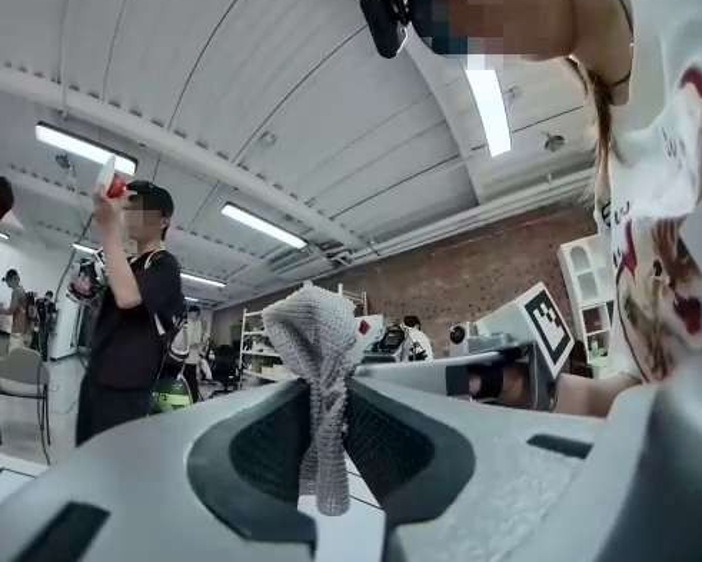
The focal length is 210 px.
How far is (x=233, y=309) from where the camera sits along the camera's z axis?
5458 millimetres

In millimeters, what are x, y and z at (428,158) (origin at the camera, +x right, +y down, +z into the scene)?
(864, -1317, 2116)

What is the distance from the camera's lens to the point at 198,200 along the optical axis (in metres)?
2.454

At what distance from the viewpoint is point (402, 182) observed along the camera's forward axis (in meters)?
2.474

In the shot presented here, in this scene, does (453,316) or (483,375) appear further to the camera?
(453,316)

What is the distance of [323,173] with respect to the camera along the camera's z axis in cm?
229.0

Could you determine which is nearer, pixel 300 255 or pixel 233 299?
pixel 300 255

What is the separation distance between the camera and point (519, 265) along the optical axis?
2.349 m

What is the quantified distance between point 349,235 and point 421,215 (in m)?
1.154

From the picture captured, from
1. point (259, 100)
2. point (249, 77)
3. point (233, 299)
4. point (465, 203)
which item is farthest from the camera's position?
point (233, 299)

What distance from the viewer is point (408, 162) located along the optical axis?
2.177m

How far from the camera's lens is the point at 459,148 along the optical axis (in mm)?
1749

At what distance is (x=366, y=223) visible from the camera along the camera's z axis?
3322mm

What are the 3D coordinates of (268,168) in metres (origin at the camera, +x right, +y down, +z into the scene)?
(-0.900, -1.265, 2.110)

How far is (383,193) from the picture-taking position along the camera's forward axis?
8.713 feet

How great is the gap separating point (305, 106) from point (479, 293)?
2.808 m

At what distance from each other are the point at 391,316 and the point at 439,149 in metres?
2.329

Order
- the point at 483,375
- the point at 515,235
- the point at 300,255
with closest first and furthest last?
the point at 483,375
the point at 515,235
the point at 300,255

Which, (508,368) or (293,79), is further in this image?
(293,79)

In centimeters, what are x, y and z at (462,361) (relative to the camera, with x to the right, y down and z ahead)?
(7.4, 5.2, 13.3)

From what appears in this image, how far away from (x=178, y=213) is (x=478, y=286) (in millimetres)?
4441

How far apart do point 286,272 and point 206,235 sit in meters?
1.747

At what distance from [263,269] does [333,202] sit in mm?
2665
